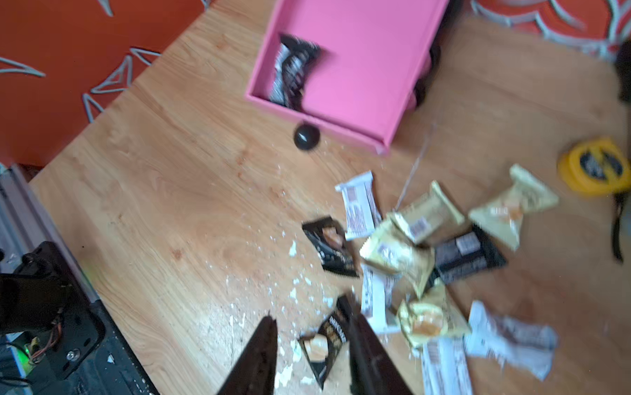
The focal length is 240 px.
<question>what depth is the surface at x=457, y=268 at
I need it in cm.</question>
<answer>27.8 cm</answer>
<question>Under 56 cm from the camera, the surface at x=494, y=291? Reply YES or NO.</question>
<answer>YES</answer>
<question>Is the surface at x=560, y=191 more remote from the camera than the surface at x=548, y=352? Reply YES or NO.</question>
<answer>YES</answer>
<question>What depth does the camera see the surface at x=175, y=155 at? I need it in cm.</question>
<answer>40.5 cm</answer>
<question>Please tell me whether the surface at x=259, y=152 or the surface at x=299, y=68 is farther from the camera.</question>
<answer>The surface at x=259, y=152</answer>
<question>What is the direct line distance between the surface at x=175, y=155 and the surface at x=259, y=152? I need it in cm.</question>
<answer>15.3 cm</answer>
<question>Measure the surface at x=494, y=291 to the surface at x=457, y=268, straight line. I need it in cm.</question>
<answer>4.9 cm</answer>
